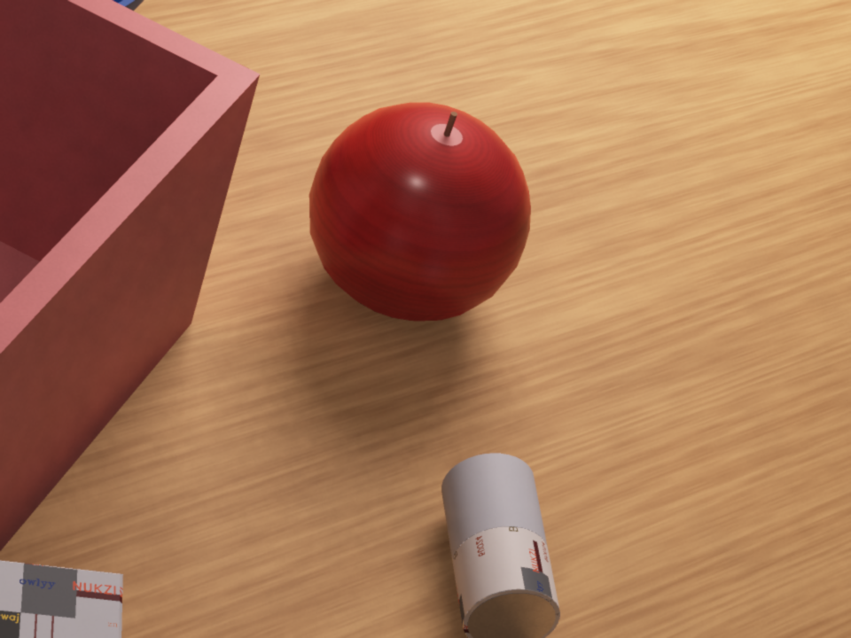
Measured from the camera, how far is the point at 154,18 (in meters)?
1.01

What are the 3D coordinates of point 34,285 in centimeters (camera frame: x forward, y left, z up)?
(70.1, 11.5, 1.0)

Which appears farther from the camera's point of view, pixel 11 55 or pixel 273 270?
pixel 273 270

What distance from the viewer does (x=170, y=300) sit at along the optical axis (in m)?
0.83

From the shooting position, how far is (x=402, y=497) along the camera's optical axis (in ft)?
2.77

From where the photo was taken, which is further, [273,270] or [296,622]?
[273,270]

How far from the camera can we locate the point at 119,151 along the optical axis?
0.83 metres

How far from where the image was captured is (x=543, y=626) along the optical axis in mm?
800

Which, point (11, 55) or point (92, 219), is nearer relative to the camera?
point (92, 219)

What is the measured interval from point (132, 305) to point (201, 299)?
103 mm

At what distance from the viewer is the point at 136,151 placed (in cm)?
82.9

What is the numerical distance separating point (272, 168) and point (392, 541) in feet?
0.64

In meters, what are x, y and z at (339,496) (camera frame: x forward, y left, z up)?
(0.838, 0.030, -0.063)

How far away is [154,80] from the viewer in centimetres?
80.7

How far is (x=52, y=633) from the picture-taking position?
1.851ft

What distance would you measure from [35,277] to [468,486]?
0.19m

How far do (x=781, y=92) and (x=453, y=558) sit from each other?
1.206 feet

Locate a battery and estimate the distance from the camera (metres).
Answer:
[499, 548], 0.797 metres
